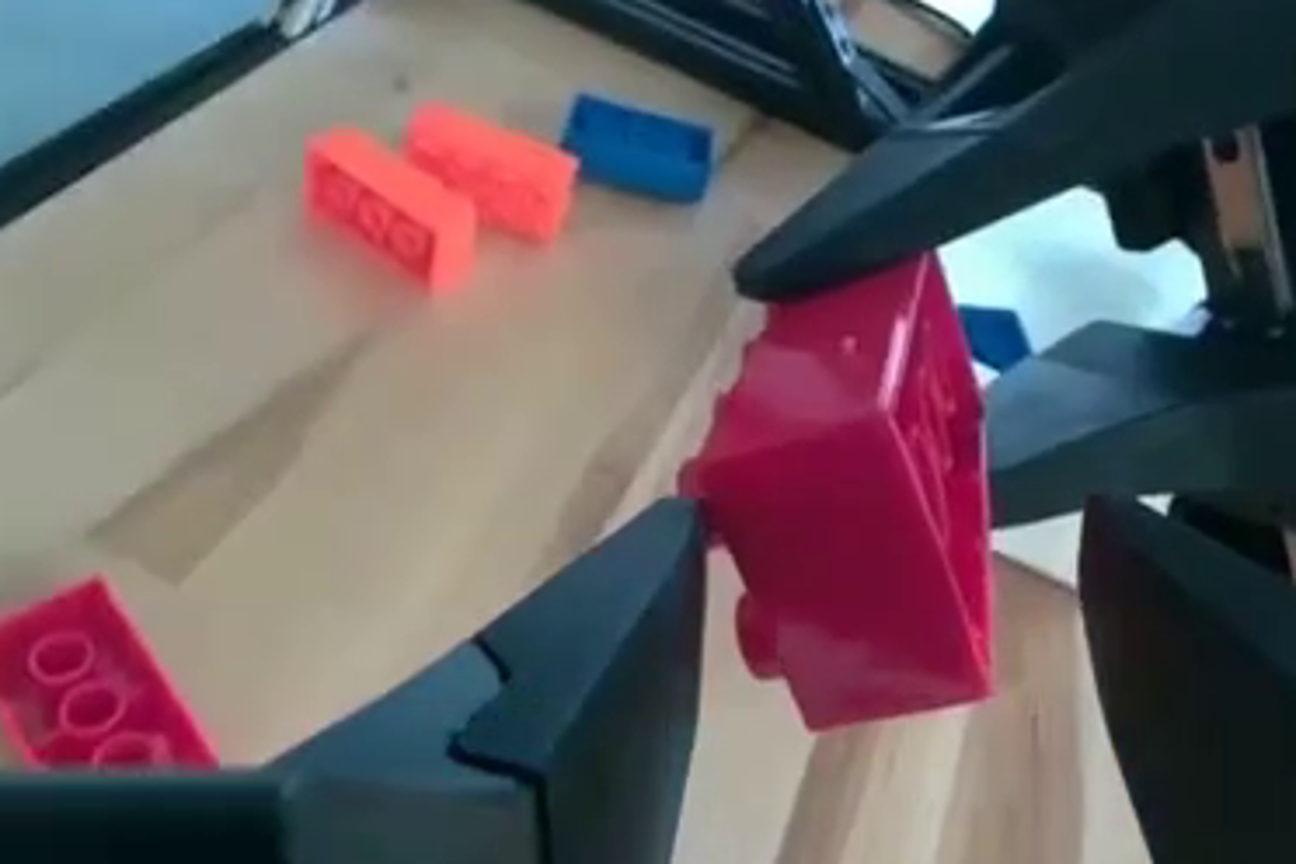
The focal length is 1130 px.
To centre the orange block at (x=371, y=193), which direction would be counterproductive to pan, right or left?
right
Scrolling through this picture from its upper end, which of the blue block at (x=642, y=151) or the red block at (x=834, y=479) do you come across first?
the blue block
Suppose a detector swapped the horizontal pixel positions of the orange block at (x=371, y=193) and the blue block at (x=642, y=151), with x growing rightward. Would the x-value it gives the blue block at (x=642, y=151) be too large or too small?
too small
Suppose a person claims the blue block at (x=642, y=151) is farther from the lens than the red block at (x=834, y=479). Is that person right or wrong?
right
